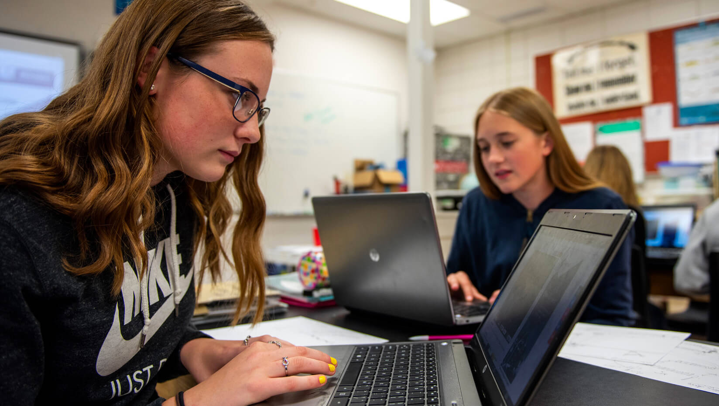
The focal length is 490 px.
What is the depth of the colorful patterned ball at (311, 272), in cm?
137.8
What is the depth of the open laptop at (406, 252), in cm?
101.7
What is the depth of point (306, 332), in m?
1.04
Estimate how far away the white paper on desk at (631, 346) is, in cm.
88.6
